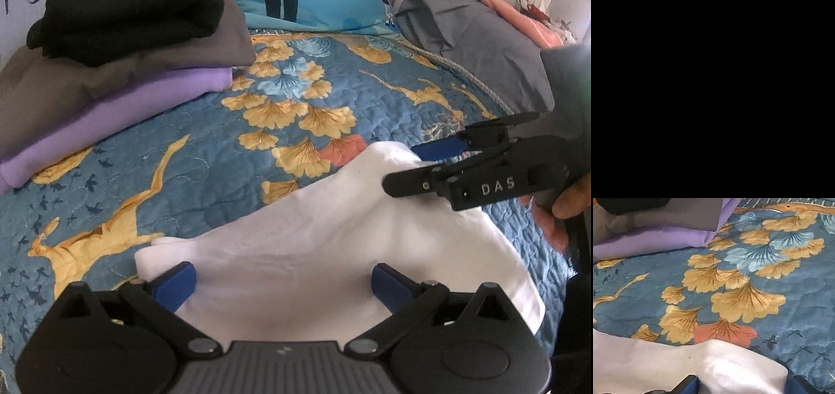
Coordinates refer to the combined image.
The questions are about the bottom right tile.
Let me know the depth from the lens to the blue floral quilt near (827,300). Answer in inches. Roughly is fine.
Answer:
approx. 7 in
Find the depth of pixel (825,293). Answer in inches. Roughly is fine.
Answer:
approx. 8 in
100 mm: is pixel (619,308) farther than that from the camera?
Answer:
yep
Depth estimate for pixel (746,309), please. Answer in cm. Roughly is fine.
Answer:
approx. 20 cm
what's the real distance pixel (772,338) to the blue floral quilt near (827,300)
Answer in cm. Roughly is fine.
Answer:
approx. 6 cm
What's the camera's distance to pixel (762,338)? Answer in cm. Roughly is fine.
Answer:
approx. 18 cm
